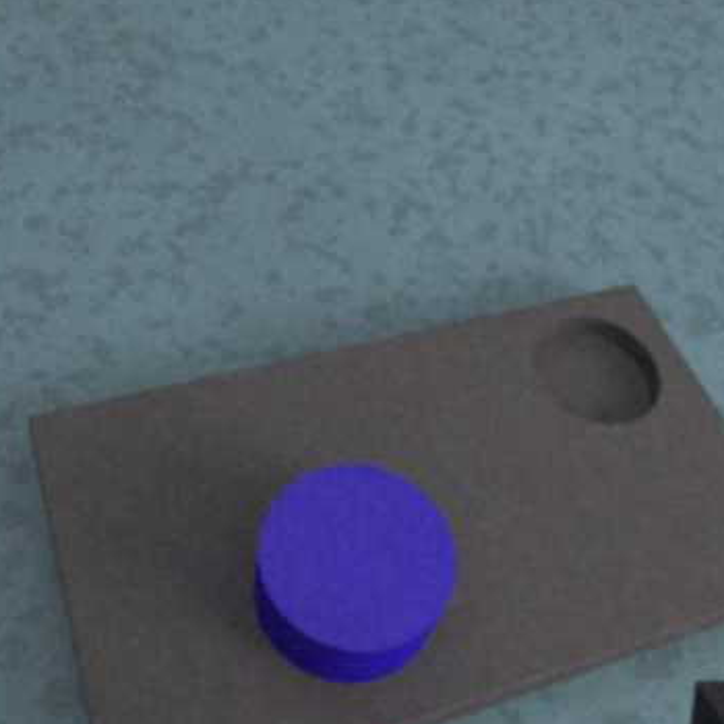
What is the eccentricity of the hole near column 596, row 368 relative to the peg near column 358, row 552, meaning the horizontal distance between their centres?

About 7.4 cm

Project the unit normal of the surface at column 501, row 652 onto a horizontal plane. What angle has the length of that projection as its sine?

About 0°

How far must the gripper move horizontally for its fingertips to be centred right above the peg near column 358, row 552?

About 3.7 cm

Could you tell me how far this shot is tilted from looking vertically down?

About 36°

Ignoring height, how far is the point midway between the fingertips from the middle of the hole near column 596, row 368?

About 11.0 cm

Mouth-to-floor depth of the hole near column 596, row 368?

About 0.6 cm

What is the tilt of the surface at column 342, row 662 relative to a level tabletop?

About 90°

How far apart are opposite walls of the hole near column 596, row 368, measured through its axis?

About 2.8 cm

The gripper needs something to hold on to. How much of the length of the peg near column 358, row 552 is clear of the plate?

About 1.6 cm

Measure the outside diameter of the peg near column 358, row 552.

About 3.2 cm

